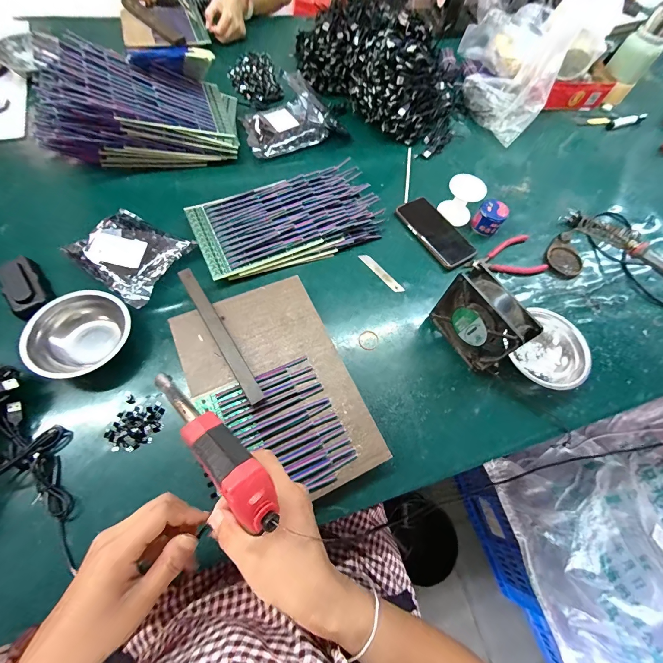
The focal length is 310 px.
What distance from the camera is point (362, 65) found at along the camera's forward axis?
680 millimetres

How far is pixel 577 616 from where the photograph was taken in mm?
621

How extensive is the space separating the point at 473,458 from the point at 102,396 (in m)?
0.515

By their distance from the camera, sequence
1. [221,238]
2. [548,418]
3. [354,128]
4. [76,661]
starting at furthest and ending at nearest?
1. [354,128]
2. [221,238]
3. [548,418]
4. [76,661]

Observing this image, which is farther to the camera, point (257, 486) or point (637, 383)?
point (637, 383)

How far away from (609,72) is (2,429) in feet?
4.721

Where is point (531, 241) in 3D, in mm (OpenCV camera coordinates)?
(400, -180, 616)

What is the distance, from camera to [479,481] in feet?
3.392

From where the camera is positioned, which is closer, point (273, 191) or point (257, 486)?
point (257, 486)

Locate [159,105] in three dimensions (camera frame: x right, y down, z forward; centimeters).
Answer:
(-30.5, -40.2, 54.8)

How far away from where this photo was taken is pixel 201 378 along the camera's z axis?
41.2 centimetres

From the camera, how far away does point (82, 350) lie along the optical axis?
0.440 metres

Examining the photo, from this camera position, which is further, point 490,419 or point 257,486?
point 490,419

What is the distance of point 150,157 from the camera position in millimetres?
596

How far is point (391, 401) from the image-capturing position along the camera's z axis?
1.474ft

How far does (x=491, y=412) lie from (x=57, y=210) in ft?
2.716

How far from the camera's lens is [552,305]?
0.553 m

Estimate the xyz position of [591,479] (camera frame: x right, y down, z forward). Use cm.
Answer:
(58.4, 33.3, 69.3)

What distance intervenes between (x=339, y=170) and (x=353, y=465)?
535 mm

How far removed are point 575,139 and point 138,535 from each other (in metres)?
1.132

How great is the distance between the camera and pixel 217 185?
634 millimetres

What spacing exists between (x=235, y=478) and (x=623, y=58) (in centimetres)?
125.2

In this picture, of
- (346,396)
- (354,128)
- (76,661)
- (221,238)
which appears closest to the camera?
(76,661)
